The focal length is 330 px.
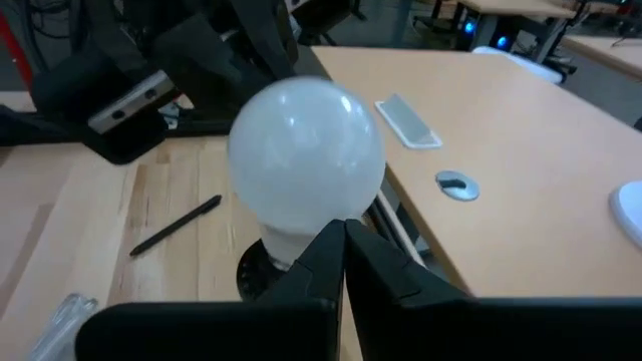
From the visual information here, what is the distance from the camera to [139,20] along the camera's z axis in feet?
0.55

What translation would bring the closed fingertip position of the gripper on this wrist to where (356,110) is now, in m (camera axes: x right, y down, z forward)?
(0.002, -0.042, 0.006)

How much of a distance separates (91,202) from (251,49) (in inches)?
15.65

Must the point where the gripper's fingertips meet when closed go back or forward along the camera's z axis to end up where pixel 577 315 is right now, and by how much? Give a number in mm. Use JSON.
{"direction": "back", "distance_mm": 74}

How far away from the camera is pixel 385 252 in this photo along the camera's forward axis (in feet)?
0.26

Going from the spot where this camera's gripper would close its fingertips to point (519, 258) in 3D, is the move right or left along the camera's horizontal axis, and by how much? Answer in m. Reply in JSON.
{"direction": "right", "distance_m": 0.265}

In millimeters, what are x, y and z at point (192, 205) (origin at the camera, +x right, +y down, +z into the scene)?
(-179, 38, 455)

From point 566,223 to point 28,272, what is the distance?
730 millimetres

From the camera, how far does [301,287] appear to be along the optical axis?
6.3 cm

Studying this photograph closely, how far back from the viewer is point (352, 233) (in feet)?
0.30

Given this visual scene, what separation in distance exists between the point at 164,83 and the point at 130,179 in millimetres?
362

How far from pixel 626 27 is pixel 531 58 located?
4.679ft

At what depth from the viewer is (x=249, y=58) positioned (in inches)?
6.51

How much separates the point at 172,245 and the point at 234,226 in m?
0.08

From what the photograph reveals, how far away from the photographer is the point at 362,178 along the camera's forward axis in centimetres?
11.2

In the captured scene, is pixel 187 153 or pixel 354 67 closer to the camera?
pixel 187 153

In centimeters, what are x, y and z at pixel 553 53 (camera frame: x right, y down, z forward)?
(212.0, -113.0, 292.2)

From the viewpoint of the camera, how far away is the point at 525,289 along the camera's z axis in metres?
0.41

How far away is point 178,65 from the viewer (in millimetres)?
160

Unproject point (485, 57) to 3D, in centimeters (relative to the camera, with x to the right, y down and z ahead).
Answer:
(58.0, -42.3, 113.4)

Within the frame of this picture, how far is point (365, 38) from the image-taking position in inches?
133.41

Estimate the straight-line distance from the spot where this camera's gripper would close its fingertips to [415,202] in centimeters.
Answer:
42.3

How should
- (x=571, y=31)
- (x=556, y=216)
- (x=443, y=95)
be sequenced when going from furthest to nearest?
(x=571, y=31) > (x=443, y=95) > (x=556, y=216)

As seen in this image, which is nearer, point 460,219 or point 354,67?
point 460,219

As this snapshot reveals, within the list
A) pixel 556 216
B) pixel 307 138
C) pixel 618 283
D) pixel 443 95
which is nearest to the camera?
pixel 307 138

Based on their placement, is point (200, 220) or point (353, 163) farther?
point (200, 220)

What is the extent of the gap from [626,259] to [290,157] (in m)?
0.60
